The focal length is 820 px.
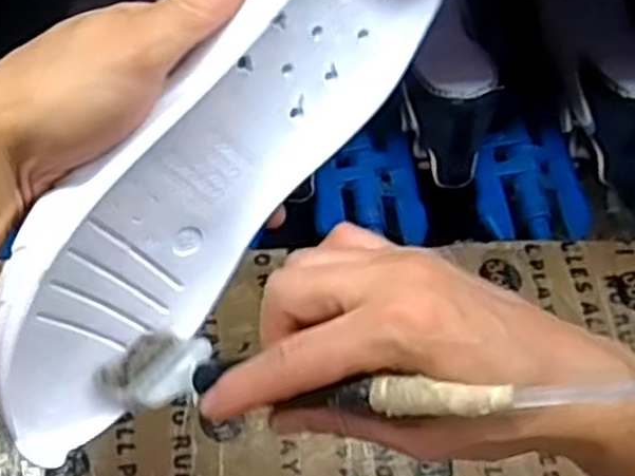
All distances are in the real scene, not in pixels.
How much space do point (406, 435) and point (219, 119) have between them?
0.148 meters

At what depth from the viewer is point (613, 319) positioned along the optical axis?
662 millimetres

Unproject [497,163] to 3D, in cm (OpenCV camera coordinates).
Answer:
(15.5, -6.6, 76.9)

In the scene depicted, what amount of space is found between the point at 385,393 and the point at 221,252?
0.358ft

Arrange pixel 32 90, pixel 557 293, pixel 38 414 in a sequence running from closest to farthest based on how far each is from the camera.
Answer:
pixel 32 90, pixel 38 414, pixel 557 293

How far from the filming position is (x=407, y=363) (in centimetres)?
30.0

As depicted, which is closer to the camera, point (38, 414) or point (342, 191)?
point (38, 414)

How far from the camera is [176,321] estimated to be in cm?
37.8

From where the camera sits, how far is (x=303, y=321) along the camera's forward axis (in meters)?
0.325

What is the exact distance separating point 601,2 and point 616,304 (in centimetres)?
30.8

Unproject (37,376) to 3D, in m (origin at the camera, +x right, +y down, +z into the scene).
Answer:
(-0.124, 0.061, 0.345)

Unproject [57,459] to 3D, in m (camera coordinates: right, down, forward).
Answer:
(-0.116, 0.100, 0.350)

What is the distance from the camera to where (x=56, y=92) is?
0.951 ft

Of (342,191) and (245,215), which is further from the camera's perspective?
(342,191)

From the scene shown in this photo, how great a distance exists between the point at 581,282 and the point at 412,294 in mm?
407

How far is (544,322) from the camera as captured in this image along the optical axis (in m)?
0.337

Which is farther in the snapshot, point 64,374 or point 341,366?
point 64,374

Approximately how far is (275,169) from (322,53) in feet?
0.176

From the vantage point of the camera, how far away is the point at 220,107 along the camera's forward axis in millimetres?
342

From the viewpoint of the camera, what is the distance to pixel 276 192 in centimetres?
36.8

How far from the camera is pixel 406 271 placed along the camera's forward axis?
0.318 metres

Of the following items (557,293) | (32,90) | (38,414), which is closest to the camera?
(32,90)

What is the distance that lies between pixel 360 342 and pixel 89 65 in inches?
5.59
